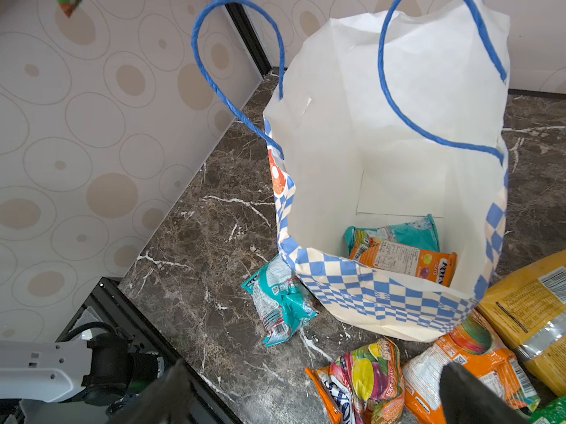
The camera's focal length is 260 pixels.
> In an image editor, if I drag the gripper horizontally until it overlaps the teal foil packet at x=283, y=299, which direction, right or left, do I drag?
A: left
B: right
A
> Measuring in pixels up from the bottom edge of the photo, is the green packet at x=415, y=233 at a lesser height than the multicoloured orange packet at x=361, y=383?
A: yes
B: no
B
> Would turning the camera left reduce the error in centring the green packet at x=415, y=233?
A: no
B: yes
A
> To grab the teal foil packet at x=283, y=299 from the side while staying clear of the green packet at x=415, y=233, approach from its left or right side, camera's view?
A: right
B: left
B
